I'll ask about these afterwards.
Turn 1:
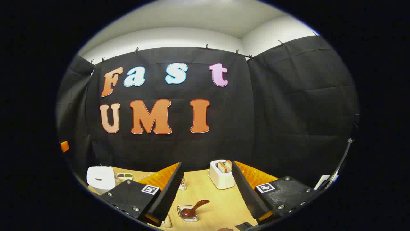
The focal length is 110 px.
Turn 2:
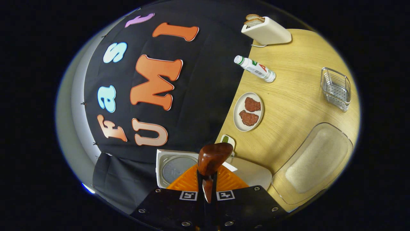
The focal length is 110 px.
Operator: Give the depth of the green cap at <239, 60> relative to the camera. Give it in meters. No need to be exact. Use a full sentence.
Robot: The camera sees the green cap at <239, 60> at a depth of 0.29 m.
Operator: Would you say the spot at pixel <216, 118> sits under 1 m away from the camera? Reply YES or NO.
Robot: YES
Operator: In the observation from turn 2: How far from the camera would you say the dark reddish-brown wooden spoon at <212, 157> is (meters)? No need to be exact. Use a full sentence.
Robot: The dark reddish-brown wooden spoon at <212, 157> has a depth from the camera of 0.08 m.
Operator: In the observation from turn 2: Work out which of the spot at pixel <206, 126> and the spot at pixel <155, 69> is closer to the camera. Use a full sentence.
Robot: Comparing the spot at pixel <206, 126> with the spot at pixel <155, 69>, the nearer to the camera is the spot at pixel <155, 69>.
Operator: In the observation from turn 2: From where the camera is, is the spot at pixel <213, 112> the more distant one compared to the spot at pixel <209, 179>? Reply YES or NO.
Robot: YES
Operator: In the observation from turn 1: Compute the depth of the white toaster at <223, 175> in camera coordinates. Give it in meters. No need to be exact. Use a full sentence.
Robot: The white toaster at <223, 175> lies at roughly 0.45 m from the camera.
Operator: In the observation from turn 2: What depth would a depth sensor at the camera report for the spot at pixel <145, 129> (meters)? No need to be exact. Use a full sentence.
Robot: The z-distance from the camera to the spot at pixel <145, 129> is 0.69 m.
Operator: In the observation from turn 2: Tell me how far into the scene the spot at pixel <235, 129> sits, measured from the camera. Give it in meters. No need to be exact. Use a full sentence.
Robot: The scene depth at the spot at pixel <235, 129> is 0.58 m.
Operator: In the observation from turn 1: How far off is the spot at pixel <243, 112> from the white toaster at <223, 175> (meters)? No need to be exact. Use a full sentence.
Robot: A string stretched from the white toaster at <223, 175> to the spot at pixel <243, 112> would measure 0.67 m.
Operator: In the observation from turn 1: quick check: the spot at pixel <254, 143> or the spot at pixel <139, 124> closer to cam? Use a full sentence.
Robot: Weighing the spot at pixel <254, 143> against the spot at pixel <139, 124> for camera distance, the nearer is the spot at pixel <139, 124>.
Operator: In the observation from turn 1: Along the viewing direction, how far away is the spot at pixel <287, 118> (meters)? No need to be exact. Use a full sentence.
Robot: Seen from the camera, the spot at pixel <287, 118> lies at a depth of 0.62 m.
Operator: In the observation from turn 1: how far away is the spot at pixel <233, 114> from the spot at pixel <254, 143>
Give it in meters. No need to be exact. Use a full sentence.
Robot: The distance of the spot at pixel <254, 143> from the spot at pixel <233, 114> is about 0.41 m.
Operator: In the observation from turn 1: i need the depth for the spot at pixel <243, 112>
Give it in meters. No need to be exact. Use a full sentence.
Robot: Looking through the camera, the spot at pixel <243, 112> is about 0.92 m away.
